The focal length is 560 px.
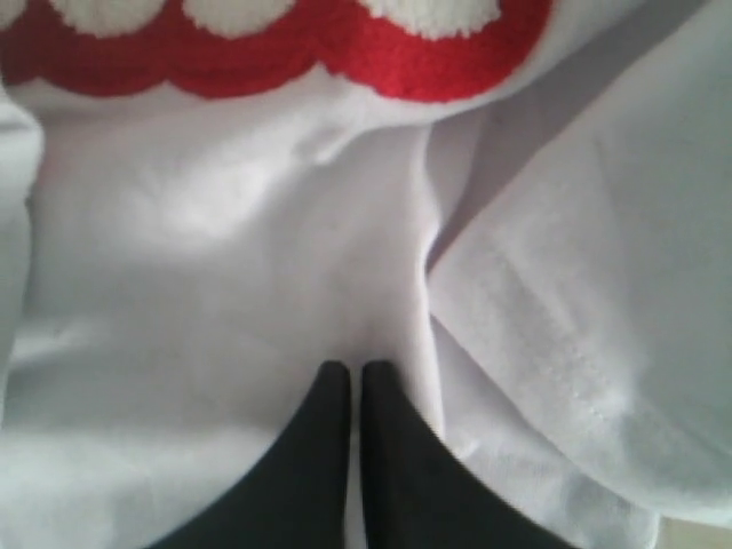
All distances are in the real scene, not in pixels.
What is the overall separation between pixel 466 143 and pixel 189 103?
0.194 ft

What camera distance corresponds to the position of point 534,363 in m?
0.127

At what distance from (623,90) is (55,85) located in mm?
120

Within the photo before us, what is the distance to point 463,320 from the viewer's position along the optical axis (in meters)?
0.129

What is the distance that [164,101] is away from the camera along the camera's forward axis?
0.381 ft

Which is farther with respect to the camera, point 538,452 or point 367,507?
point 538,452

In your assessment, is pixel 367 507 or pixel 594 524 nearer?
pixel 367 507

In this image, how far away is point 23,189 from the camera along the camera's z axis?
0.116m

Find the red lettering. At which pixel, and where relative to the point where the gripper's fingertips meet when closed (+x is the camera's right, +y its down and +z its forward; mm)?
(286, 63), offset (-15, -70, -6)

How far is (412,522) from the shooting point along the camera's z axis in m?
0.064

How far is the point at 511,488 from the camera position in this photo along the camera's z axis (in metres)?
0.130

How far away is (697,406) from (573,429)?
27 millimetres

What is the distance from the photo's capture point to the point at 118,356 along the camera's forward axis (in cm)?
12.3

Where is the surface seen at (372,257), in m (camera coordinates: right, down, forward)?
(0.002, 0.002, 0.123)

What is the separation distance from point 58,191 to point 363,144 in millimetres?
64

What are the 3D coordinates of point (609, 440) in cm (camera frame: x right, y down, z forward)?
(5.4, 4.2, 12.6)

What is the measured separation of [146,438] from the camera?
122mm
